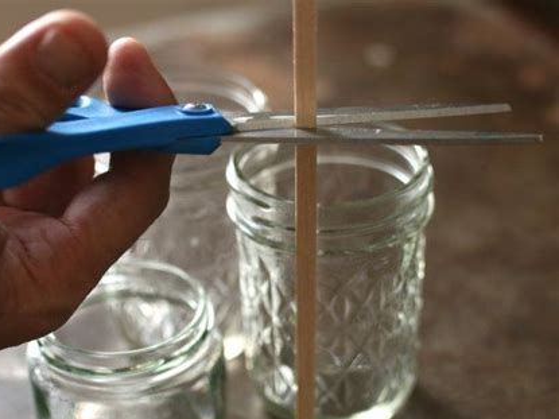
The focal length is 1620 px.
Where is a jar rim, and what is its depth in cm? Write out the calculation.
Pixel: (337, 205)
Endpoints: (229, 183), (429, 167)
Apparent size = sqrt((429 - 229)**2 + (183 - 167)**2) = 201 px
Physical size ~ 6.5 cm
Distance from the camera = focal length * physical size / apparent size = 1620 * 6.5 / 201 = 52.4 cm
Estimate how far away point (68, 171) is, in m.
0.53
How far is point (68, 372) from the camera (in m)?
0.53
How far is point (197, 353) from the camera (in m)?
0.54
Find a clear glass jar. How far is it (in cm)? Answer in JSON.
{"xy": [348, 275], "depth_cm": 53.2}
